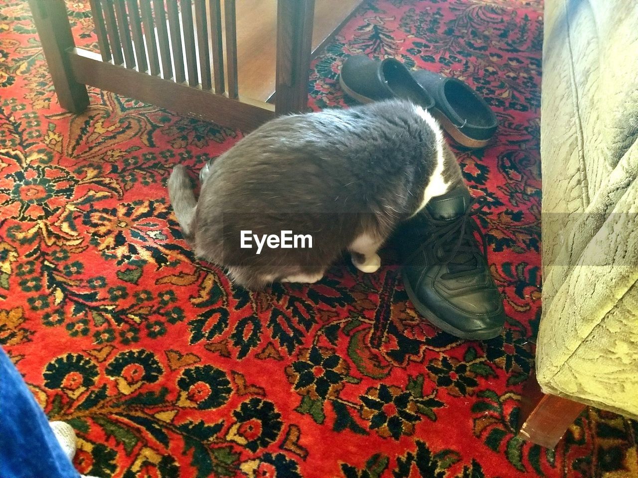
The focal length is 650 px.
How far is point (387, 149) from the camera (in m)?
0.820
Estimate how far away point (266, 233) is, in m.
0.794
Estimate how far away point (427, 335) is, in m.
0.873
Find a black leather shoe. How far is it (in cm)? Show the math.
Position in the image: (450, 268)
Edges: (430, 200), (472, 338)
Size in the image = √((472 − 430)² + (338 − 200)²) = 144 px
True size ≈ 20.0 cm
Depth = focal length × true size ÷ size in the image = 650 × 20.0 ÷ 144 = 90.3 cm
